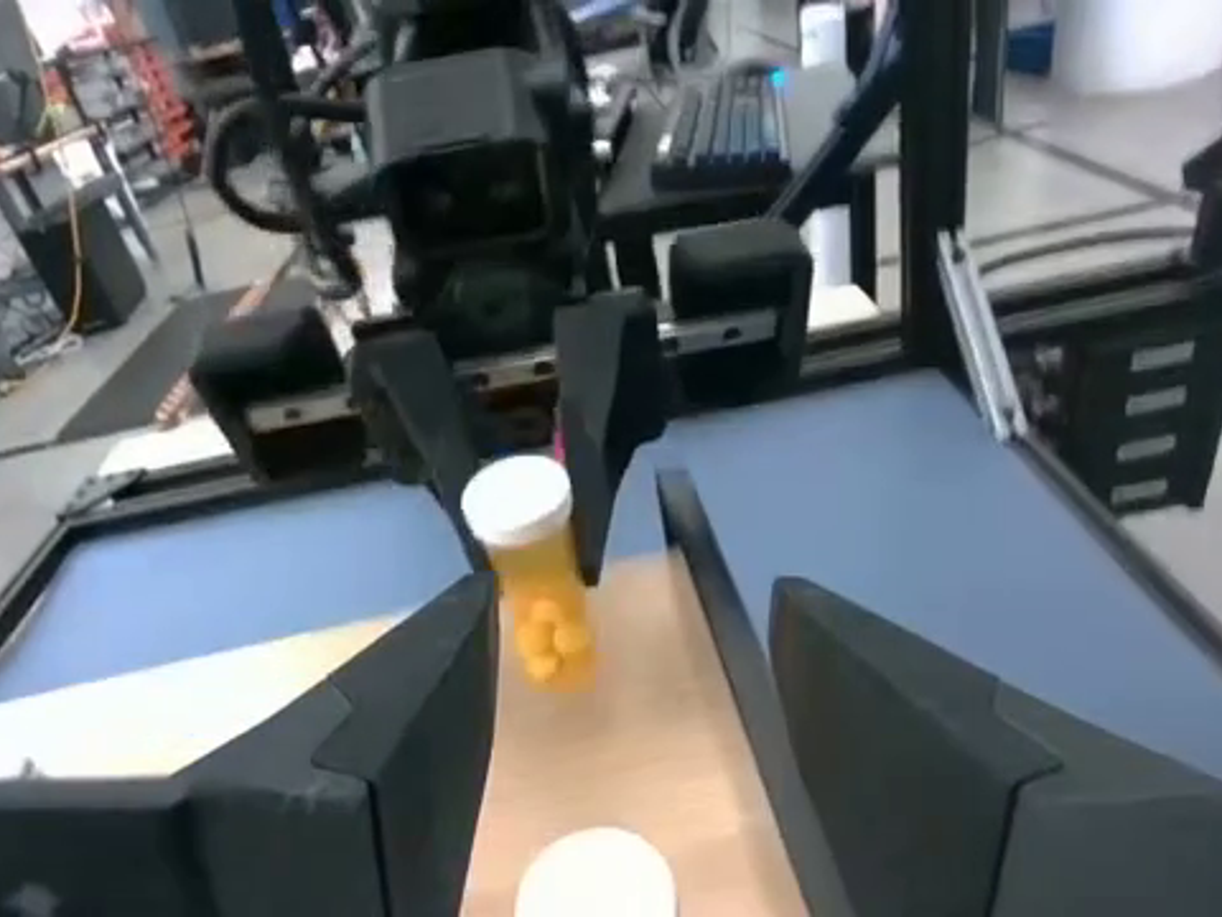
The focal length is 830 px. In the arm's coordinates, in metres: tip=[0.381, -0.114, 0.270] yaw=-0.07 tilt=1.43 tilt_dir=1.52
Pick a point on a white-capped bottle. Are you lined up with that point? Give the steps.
White-capped bottle: at (594, 874)
Going straight down, the gripper lands at: (681, 876)
Offset right in the image ≈ -0.014 m
Offset up in the image ≈ 0.001 m
Image right, in the arm's axes = (cos(yaw), sin(yaw)) = (cos(-0.07), sin(-0.07)) = (0.998, -0.070)
Image up, in the arm's axes = (-sin(yaw), cos(yaw)) = (0.070, 0.998)
Move = offset right · image right + offset up · image up = -0.014 · (0.998, -0.070) + 0.001 · (0.070, 0.998) = (-0.014, 0.002) m
Target = tip + move = (0.381, -0.114) + (-0.014, 0.002) = (0.367, -0.112) m
Distance to move = √((-0.014)² + 0.002²) = 0.014 m
Lined up (within 0.02 m)? 0.014 < 0.02, so yes
